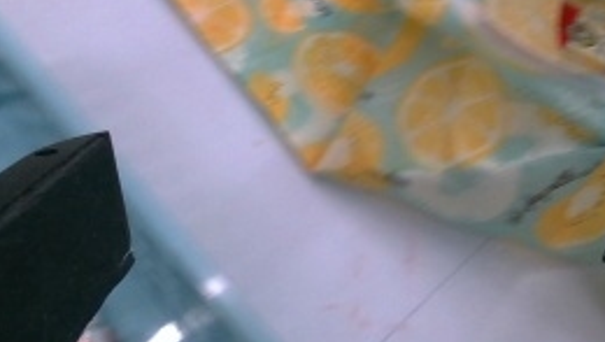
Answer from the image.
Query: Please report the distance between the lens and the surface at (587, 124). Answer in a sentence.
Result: Along the camera's viewing axis, the surface at (587, 124) is 6.8 inches out.
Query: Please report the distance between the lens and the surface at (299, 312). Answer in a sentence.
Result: Along the camera's viewing axis, the surface at (299, 312) is 7.9 inches out.
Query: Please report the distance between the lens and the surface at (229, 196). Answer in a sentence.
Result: Along the camera's viewing axis, the surface at (229, 196) is 8.8 inches out.
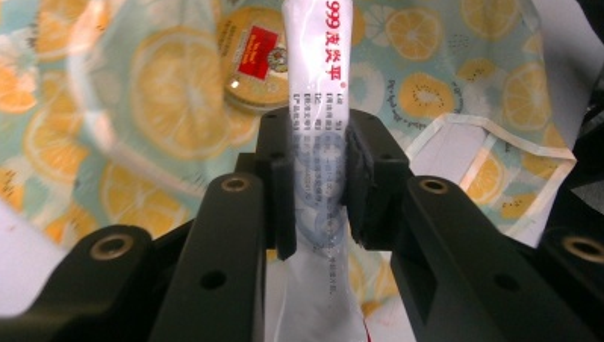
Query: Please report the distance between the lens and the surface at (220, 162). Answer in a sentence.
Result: Along the camera's viewing axis, the surface at (220, 162) is 5.6 inches out.
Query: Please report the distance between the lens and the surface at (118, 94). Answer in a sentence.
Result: Along the camera's viewing axis, the surface at (118, 94) is 5.0 inches out.
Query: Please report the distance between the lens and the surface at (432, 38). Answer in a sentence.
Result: Along the camera's viewing axis, the surface at (432, 38) is 10.9 inches out.
